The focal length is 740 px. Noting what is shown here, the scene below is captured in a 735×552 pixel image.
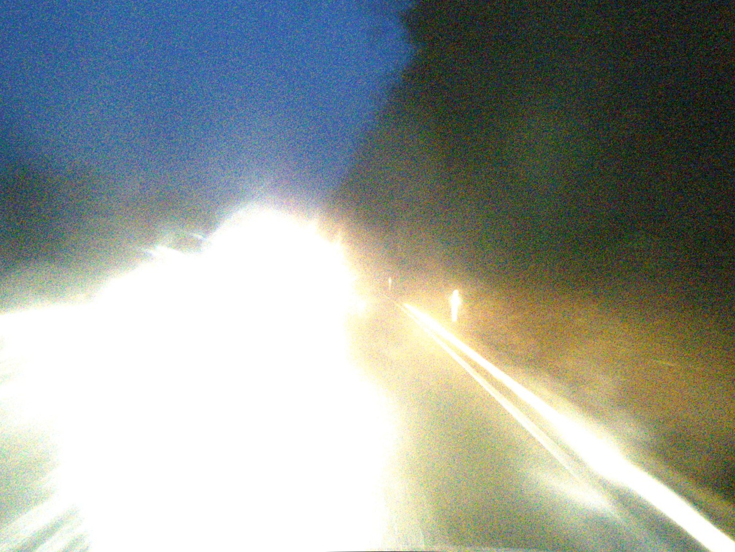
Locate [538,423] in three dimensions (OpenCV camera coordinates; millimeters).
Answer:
(1790, 1469, 7745)

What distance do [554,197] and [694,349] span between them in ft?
60.4

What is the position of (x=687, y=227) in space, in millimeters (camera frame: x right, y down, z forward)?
(5938, -869, 13630)

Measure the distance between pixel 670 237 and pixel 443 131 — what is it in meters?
25.2

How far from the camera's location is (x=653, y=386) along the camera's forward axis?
8.82m

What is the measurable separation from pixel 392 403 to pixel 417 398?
48 centimetres

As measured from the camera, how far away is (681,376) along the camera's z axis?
28.0ft

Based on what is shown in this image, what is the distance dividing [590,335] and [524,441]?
7044 millimetres

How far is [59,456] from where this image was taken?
253 inches

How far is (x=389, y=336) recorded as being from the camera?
1804cm

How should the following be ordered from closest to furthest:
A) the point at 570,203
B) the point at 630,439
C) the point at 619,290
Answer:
1. the point at 630,439
2. the point at 619,290
3. the point at 570,203

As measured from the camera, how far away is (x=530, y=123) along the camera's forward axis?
25.3 meters

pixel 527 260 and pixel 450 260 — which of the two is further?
pixel 450 260

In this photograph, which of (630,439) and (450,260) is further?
(450,260)

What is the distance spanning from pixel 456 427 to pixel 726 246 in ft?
22.6

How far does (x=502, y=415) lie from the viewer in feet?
27.1

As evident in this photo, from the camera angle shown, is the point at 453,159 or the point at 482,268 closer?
the point at 482,268

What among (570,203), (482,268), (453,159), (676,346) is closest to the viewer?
(676,346)

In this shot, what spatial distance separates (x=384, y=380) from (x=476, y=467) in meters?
4.80

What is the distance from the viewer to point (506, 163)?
31.5 metres

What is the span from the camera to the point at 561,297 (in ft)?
64.4

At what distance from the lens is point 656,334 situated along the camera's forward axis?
10508mm

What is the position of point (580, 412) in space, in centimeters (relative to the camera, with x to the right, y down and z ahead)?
(220, 134, 760)
